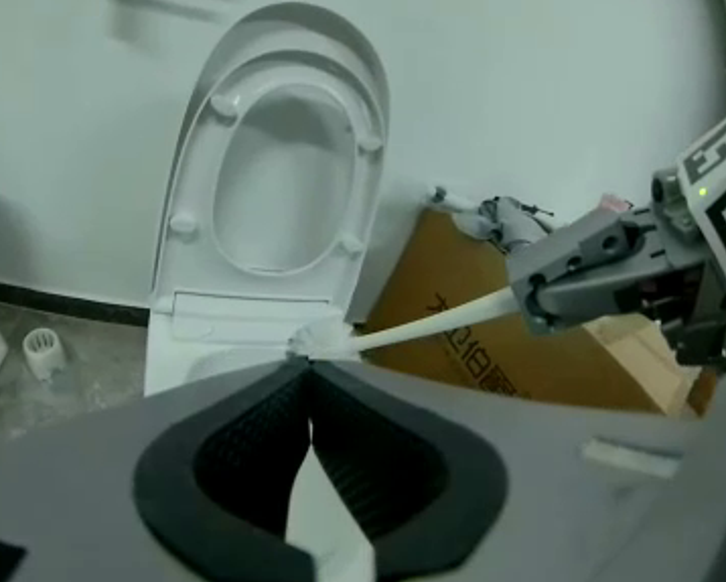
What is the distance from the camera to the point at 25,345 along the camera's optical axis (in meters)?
0.535

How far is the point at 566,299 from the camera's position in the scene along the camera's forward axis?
216mm

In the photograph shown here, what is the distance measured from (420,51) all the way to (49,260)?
3.916 ft

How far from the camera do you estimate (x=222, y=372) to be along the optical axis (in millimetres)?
528

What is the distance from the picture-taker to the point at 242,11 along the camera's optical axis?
0.424 meters

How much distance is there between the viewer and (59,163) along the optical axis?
1.517ft

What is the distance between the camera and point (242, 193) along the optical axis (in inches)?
18.57

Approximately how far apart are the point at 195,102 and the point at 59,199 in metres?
0.566

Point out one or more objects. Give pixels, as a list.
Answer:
- brush handle [434, 327]

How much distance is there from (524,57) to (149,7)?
3.390 ft

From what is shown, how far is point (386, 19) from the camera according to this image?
0.541 meters

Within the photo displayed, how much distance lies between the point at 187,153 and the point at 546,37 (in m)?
1.100

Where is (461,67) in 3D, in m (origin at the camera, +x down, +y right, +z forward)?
(-0.580, 0.298, 0.690)

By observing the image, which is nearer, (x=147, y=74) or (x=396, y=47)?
(x=147, y=74)

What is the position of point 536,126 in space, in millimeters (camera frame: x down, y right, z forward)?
(-524, 627, 923)

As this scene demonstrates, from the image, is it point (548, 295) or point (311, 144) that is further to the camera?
point (311, 144)

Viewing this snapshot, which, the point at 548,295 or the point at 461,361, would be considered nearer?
the point at 548,295

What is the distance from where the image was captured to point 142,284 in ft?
2.542
